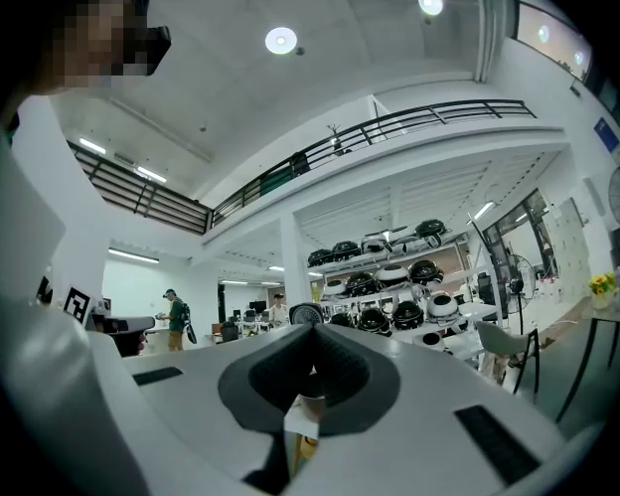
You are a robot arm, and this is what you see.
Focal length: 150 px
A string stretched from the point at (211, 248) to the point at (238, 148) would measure 2.91 m.
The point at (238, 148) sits 3.63 m from the camera.
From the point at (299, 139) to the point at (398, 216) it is 3.24 m.
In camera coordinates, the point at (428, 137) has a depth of 1.25 m.
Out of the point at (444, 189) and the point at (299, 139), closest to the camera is the point at (444, 189).
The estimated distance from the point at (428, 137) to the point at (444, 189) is 1.46 m.
